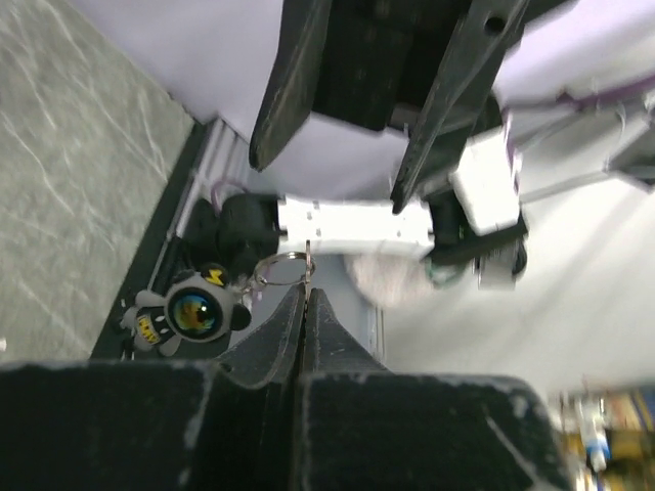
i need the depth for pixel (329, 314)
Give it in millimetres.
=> 113 mm
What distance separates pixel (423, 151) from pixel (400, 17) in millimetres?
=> 79 mm
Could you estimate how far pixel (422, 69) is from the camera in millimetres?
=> 187 mm
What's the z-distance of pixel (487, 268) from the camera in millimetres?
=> 649 mm
